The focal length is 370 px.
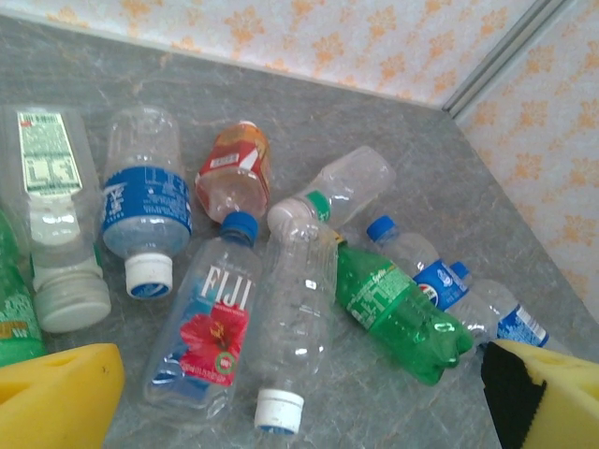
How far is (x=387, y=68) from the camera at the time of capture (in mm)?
657

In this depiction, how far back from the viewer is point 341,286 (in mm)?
338

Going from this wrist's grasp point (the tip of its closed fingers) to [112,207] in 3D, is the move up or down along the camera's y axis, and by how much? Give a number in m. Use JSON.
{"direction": "up", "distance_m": 0.047}

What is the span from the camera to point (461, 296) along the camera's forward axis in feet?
1.137

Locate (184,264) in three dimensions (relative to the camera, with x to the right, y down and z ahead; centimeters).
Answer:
(-9.2, 3.3, 30.7)

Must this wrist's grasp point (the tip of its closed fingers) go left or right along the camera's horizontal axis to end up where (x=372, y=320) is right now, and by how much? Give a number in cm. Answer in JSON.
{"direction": "right", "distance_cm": 6.6}

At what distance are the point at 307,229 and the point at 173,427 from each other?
17.2 cm

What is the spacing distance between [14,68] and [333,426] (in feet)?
1.415

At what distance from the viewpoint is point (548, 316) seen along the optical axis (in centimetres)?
48.7

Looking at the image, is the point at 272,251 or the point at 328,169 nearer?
the point at 272,251

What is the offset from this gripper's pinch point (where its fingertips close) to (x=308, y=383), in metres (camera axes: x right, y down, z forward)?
(0.008, 0.072, 0.155)

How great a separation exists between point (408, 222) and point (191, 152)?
279 mm

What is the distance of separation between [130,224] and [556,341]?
1.682ft

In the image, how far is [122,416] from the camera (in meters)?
0.230

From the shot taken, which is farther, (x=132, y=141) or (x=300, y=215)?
(x=300, y=215)

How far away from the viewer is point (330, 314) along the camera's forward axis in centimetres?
27.8

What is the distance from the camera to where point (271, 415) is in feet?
0.754

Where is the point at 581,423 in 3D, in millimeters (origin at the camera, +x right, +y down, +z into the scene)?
(48, 33, 61)

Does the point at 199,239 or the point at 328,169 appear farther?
the point at 328,169

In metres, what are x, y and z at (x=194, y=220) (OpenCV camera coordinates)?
(-0.092, -0.005, 0.335)

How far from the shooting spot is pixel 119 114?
305 mm

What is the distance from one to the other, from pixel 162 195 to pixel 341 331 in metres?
0.195

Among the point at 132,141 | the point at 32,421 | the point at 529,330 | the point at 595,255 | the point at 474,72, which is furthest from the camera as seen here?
the point at 474,72

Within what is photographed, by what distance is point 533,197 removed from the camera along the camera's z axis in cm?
66.2

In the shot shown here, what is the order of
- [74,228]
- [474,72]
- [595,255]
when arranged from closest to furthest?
1. [74,228]
2. [595,255]
3. [474,72]

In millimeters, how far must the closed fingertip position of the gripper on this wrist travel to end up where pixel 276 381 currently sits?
166

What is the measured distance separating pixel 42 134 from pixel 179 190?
0.321 feet
